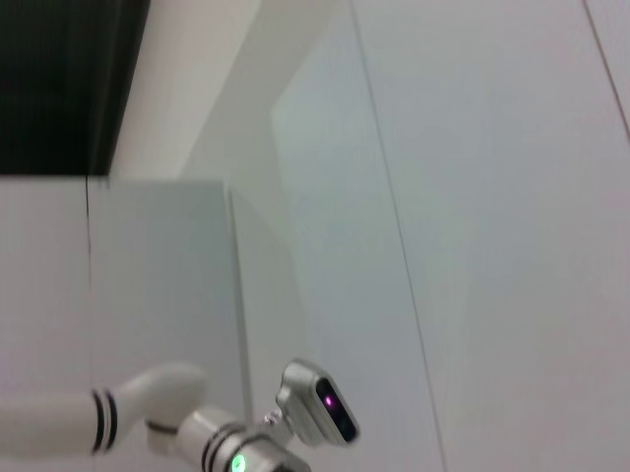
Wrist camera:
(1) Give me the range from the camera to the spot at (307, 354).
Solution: 1.13 m
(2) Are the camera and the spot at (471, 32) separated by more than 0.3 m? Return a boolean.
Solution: true
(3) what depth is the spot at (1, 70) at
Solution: 3.68 m
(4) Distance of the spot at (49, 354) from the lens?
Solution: 1.36 m
